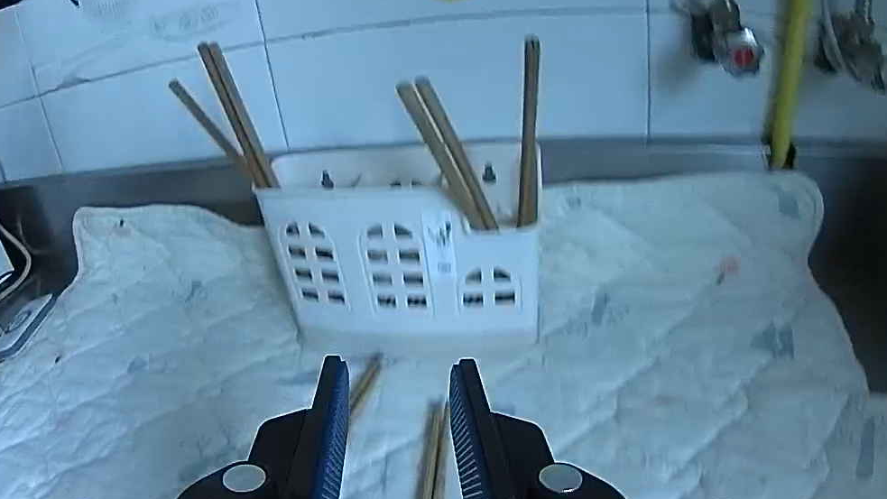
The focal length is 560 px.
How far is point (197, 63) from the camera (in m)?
0.503
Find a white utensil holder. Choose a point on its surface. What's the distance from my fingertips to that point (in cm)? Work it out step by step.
Where the fingertips would meet: at (396, 388), depth ≈ 12.9 cm
White utensil holder: at (382, 263), depth ≈ 37.9 cm
Ahead = object depth - fingertip depth = 37.9 - 12.9 = 25.0 cm
Right of the fingertips ≈ -0.8 cm
Down from the fingertips ≈ -1.8 cm
Distance = √(ahead² + right² + down²) = √(25.0² + (-0.8)² + (-1.8)²) = 25.1 cm
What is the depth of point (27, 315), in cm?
51.7
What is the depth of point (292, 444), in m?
0.092
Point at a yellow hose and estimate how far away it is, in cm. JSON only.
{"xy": [798, 14], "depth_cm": 32.6}
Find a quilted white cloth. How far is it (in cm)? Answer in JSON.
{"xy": [692, 369], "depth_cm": 34.7}
